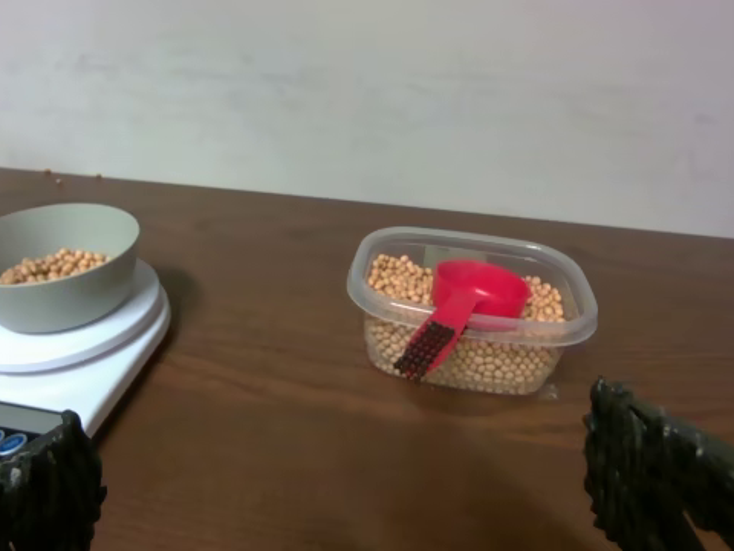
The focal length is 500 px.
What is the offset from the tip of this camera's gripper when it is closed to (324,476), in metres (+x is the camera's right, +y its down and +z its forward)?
(-0.016, 0.081, 0.189)

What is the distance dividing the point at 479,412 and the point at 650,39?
16.26 inches

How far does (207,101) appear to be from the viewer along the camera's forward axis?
574mm

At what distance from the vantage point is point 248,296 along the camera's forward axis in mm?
429

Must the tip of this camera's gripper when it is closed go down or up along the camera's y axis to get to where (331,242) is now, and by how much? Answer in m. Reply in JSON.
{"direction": "up", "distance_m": 0.069}

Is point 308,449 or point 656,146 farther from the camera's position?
point 656,146

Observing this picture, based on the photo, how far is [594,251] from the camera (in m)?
0.551

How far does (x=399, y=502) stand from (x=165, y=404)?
161 mm

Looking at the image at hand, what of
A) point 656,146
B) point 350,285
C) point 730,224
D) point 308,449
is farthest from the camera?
point 730,224

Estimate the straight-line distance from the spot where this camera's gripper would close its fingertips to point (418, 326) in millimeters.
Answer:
213

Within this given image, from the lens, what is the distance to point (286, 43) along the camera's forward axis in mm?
533

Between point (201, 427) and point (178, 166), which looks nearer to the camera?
point (201, 427)

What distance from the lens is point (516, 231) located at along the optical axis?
58.3 centimetres

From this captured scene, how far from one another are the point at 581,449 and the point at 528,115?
366 mm

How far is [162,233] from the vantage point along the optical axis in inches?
20.39

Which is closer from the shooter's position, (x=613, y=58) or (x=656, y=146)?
(x=613, y=58)

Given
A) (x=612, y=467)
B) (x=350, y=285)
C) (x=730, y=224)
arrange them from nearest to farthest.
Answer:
(x=612, y=467) → (x=350, y=285) → (x=730, y=224)

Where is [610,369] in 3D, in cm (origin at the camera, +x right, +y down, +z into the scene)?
(18.2, 7.1, 38.8)

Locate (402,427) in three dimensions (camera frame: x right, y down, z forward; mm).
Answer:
(22, 97, 320)

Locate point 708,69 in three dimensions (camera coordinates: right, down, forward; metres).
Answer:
(0.334, -0.202, 0.513)

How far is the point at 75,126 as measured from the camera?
1.986ft

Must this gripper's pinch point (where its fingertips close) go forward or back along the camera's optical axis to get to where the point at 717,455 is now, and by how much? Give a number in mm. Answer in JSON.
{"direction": "back", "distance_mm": 25}

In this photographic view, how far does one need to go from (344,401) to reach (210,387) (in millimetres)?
93

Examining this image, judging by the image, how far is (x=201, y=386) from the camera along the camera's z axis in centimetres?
33.4

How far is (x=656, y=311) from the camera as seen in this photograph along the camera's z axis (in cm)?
46.3

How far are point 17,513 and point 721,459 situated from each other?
0.337 feet

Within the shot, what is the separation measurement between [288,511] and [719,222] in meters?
0.580
